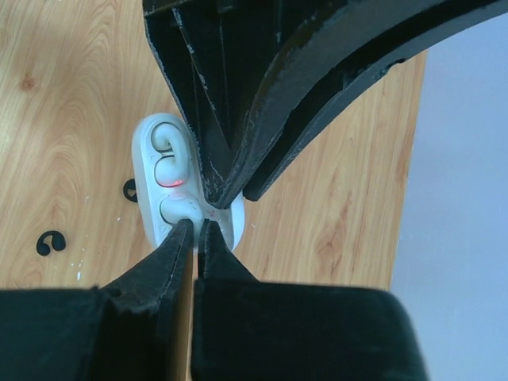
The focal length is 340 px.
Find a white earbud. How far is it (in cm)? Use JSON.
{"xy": [171, 171], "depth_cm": 14.7}
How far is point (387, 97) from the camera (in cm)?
57.1
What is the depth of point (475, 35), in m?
0.554
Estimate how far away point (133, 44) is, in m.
0.381
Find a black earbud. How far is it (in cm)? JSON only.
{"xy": [59, 244], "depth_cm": 33.5}
